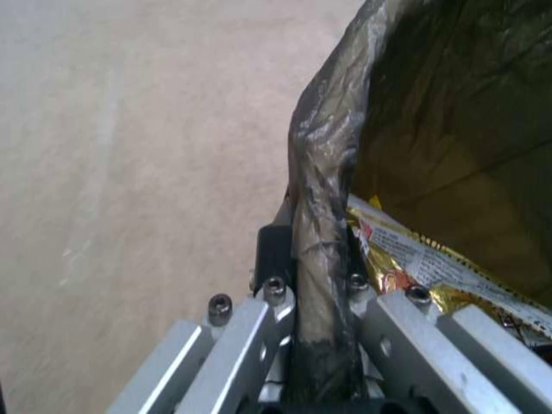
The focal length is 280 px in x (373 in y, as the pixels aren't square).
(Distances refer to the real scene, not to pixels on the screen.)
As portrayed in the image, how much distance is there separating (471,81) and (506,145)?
5.4cm

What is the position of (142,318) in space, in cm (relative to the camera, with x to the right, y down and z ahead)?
(-21.8, 13.5, 45.9)

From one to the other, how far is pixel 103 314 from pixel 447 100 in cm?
52.2

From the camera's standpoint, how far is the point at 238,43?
2.889 ft

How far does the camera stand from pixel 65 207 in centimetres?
55.8

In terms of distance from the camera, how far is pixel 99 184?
0.593 metres

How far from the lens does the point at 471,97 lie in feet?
0.641

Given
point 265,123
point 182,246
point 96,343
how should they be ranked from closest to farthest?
point 96,343
point 182,246
point 265,123

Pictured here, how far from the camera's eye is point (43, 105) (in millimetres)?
698

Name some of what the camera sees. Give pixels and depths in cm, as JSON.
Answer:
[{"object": "yellow wrapper", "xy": [414, 259], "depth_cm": 29.6}]

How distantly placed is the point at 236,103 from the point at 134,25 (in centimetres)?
41.2

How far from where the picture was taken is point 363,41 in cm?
12.3

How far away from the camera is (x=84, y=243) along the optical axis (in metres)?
0.520

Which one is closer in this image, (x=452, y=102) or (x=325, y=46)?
(x=452, y=102)

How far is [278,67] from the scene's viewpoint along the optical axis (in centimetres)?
82.9

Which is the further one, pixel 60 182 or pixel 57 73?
pixel 57 73

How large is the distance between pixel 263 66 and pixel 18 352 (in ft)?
2.386

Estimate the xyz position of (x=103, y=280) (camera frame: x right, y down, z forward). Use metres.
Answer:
(-0.302, 0.093, 0.488)
